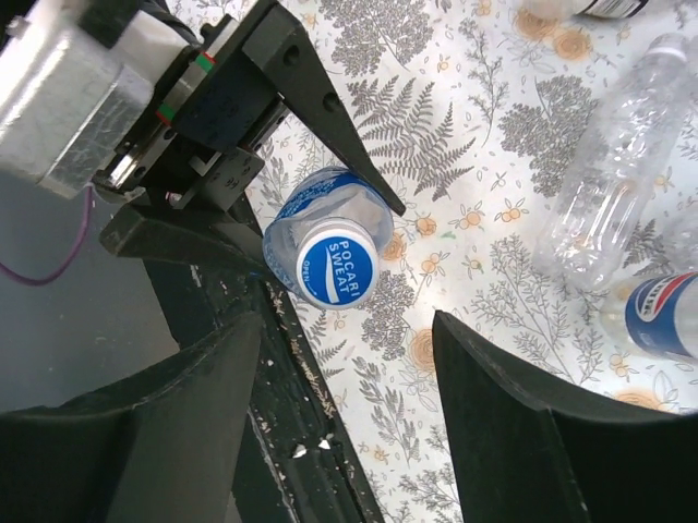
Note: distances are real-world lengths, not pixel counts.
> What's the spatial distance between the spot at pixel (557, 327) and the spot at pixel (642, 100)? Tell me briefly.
About 21.1 cm.
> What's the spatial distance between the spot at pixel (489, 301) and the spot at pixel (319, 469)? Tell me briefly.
About 23.1 cm.
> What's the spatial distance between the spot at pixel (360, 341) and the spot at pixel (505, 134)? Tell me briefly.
About 23.9 cm.
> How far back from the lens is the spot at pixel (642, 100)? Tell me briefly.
Looks like 36.9 cm.
